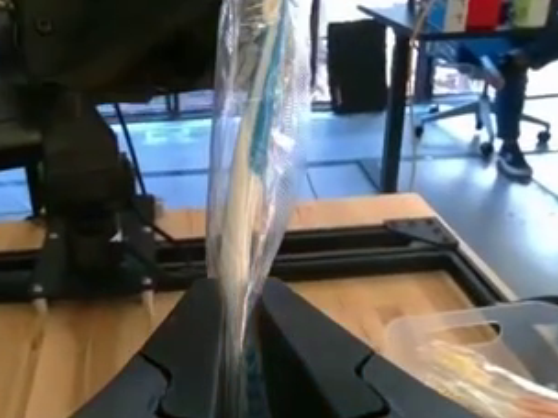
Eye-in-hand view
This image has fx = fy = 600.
Input: How far does the camera sit from the spot at pixel column 268, row 209?
Output: 0.1 m
Input: How far is the spot at pixel column 432, row 61 from me, looking through this camera?
Output: 3.6 m
Input: Give me the range from the camera to the spot at pixel column 505, row 2.
Output: 2.2 m
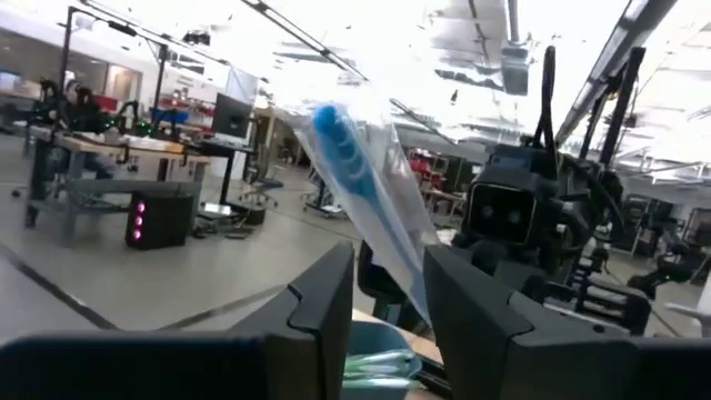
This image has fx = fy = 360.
Input: How far does the camera sit from the spot at pixel column 431, row 173?
Output: 5.3 m
Input: How far is the spot at pixel column 334, row 49 from me, looking through this camera?
Output: 5.3 m
Input: Give me the range from the camera to the spot at pixel column 47, row 275.
Output: 2.4 m
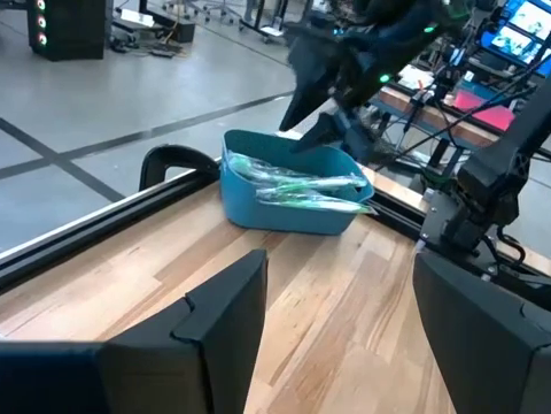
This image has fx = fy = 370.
Input: How far does the camera sit from the spot at pixel column 48, row 140?
Output: 2.1 m
Input: How far is the spot at pixel column 517, row 275 from me, looking through this camera?
Output: 0.5 m
Input: Give me the range from the camera to the spot at pixel column 243, row 43.
Output: 5.2 m
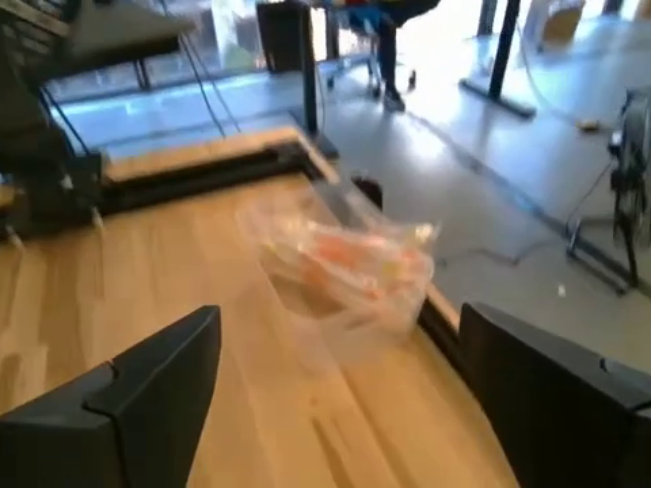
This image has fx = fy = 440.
Input: How far does the camera sit from the spot at pixel column 194, row 222?
Output: 0.6 m
Input: How far is the spot at pixel column 246, row 176 from me, looking through this camera?
Output: 0.7 m
Input: Give me the range from the camera to the spot at pixel column 331, row 437.
Output: 0.4 m
